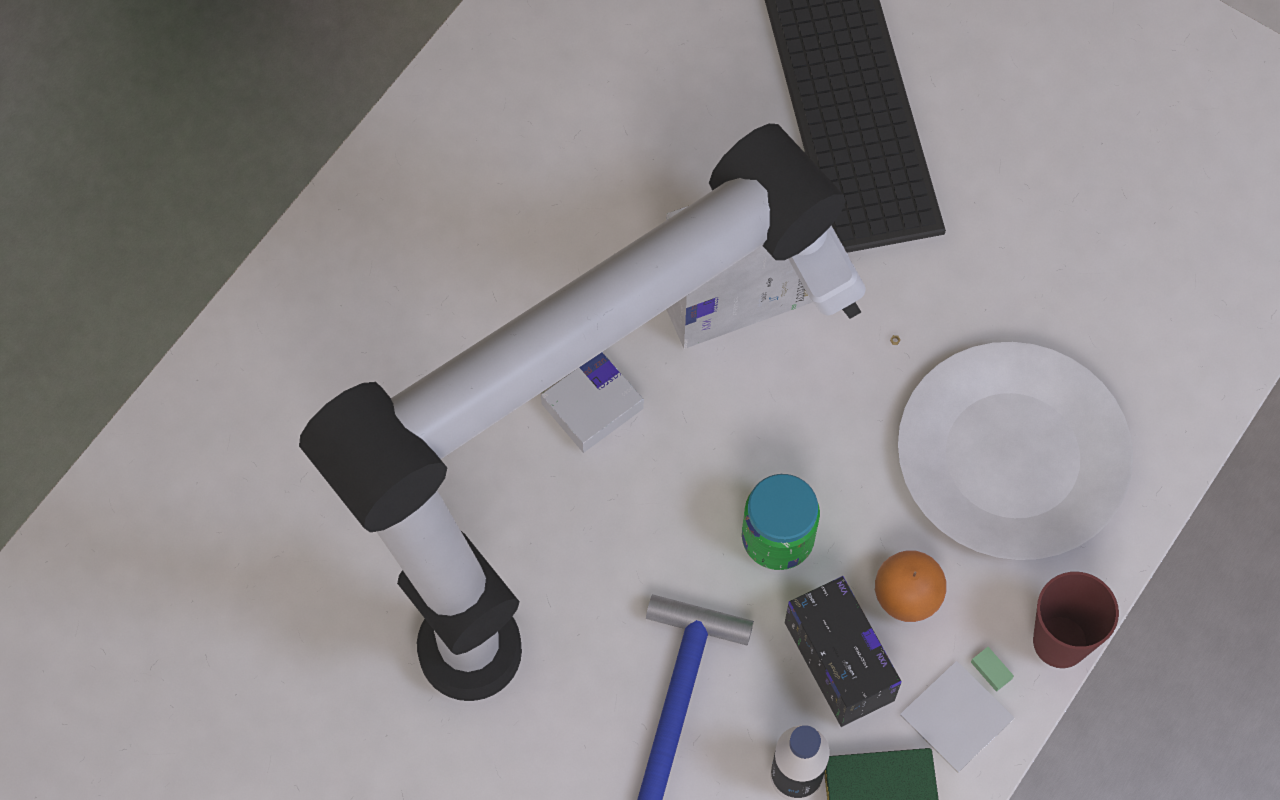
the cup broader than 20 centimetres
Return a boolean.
False
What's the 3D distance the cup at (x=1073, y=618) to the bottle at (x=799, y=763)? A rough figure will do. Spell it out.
Thirty-seven centimetres
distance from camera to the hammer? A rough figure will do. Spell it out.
Two hundred fifty-one centimetres
